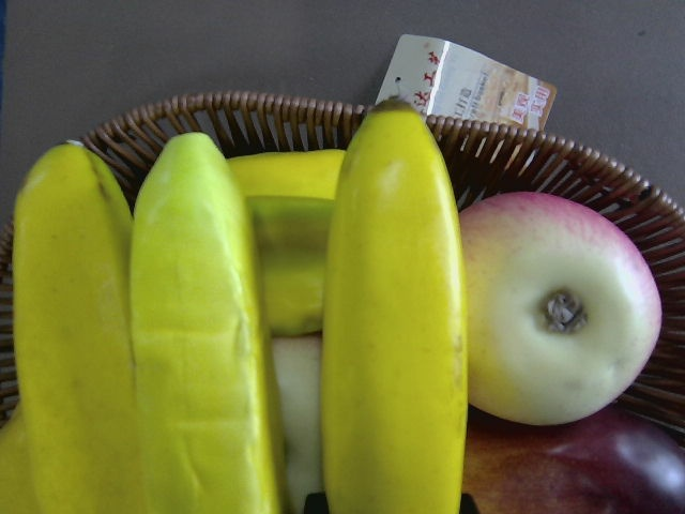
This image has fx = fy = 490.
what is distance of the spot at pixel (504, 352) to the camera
Around 15.0 cm.
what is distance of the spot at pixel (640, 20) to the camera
Around 21.1 cm.
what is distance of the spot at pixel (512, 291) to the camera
Around 14.9 cm.
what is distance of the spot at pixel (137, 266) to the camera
Around 13.1 cm.
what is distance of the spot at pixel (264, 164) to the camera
Around 18.4 cm.
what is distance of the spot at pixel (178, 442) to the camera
Around 12.3 cm.
